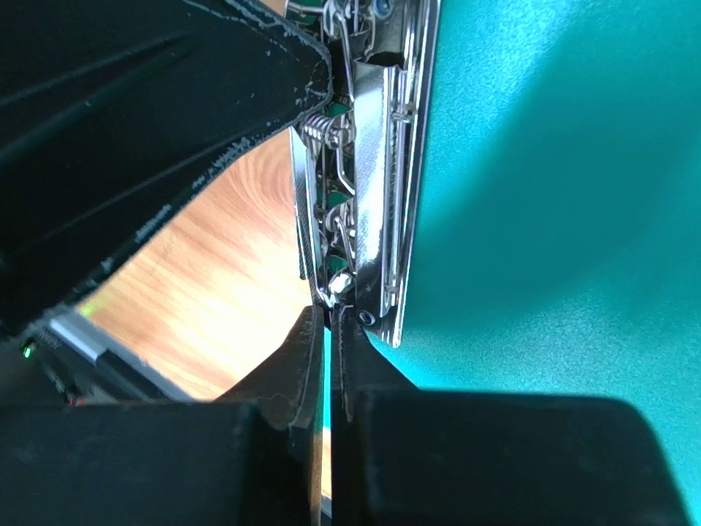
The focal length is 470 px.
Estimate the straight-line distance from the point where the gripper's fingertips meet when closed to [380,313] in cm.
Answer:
1.9

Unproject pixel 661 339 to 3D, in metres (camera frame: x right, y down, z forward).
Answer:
(0.067, 0.017, 0.105)

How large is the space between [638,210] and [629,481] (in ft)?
0.25

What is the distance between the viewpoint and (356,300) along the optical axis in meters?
0.14

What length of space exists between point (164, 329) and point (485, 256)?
172 mm

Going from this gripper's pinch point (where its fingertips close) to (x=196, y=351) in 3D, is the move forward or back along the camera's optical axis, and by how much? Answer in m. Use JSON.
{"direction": "forward", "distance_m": 0.076}

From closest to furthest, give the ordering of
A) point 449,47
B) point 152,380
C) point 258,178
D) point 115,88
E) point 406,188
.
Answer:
point 115,88 → point 449,47 → point 406,188 → point 258,178 → point 152,380

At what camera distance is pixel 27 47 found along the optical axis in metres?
0.06

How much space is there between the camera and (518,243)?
0.11 metres

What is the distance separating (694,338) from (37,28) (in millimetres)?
130

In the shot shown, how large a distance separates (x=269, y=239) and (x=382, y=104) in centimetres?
6.5

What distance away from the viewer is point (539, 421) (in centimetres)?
3.3

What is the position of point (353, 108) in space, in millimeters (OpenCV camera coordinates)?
(0, -35, 106)

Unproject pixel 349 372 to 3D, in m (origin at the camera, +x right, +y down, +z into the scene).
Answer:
(0.000, 0.021, 0.089)

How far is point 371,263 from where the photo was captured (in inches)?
5.13

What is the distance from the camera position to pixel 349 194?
0.12 m

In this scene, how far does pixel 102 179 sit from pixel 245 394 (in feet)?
0.14

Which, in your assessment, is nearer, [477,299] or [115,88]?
[115,88]

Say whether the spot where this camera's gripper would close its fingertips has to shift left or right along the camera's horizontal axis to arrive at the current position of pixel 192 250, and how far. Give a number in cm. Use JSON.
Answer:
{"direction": "left", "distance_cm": 5.3}

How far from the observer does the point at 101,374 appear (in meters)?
0.30

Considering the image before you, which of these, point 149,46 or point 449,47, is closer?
point 149,46

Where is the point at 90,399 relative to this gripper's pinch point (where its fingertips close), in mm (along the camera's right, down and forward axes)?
(-172, 78, 166)

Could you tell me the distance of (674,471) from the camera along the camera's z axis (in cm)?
12.2

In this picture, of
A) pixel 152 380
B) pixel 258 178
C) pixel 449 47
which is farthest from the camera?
pixel 152 380

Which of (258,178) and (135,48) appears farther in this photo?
(258,178)

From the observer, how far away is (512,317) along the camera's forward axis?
12.1 centimetres

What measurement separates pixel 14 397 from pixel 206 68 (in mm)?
316
